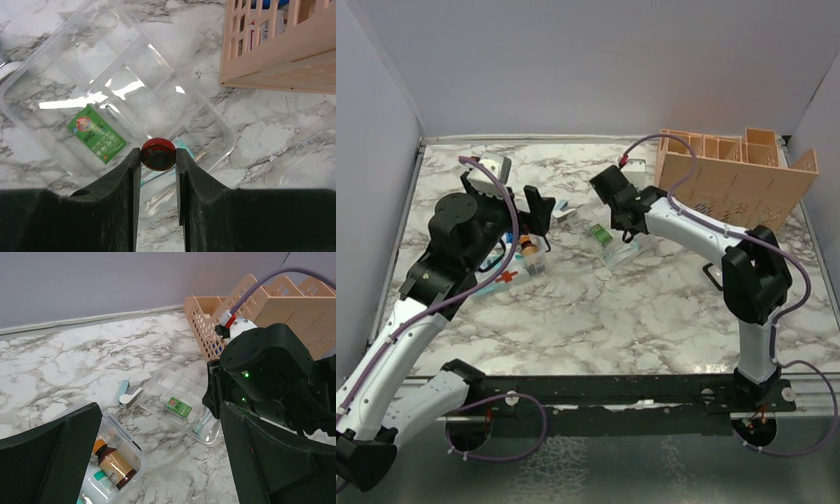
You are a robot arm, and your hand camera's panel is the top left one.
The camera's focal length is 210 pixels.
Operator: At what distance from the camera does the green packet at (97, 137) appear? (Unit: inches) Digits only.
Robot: 8.1
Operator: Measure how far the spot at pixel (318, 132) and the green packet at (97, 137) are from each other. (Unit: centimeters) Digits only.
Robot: 25.4
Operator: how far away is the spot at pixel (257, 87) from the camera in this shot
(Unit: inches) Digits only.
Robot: 8.9
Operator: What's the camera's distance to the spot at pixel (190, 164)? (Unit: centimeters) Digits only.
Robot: 10.9
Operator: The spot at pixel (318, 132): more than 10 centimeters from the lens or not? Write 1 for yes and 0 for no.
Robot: 1
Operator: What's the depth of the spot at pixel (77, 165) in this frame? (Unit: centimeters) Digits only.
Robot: 23.3
